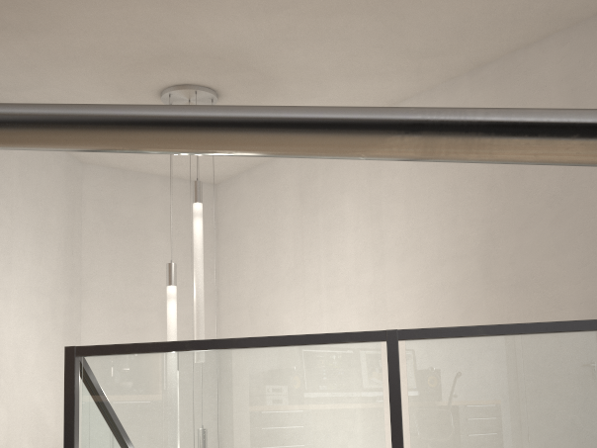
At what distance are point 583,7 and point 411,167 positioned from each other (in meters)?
1.57

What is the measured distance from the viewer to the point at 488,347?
3.93 metres

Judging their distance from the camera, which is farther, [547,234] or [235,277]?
[235,277]

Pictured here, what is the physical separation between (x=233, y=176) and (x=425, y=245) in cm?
246

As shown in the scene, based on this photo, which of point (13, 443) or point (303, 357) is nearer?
point (303, 357)

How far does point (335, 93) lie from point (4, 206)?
224 centimetres

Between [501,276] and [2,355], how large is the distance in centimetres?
311

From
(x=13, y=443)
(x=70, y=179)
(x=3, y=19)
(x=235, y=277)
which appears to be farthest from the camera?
(x=235, y=277)

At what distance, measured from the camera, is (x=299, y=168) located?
6796 millimetres

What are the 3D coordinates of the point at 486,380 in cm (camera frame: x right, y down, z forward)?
(85, 71, 390)

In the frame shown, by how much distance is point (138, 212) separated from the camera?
7.29 meters

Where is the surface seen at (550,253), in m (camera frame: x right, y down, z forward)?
(1.39, 0.16, 4.78)

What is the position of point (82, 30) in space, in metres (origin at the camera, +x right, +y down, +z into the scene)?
(-1.14, -1.02, 4.79)

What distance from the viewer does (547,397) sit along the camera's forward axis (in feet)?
12.6

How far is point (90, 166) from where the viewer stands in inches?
280

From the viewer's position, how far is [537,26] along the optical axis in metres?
4.85

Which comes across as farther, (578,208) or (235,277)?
(235,277)

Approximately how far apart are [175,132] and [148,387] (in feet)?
13.2

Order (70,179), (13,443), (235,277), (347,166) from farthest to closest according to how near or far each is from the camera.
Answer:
1. (235,277)
2. (70,179)
3. (347,166)
4. (13,443)

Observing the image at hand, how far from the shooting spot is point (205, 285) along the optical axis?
7.52 metres

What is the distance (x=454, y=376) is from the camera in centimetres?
392

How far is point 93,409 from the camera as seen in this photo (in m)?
4.14

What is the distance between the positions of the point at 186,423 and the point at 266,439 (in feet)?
1.26
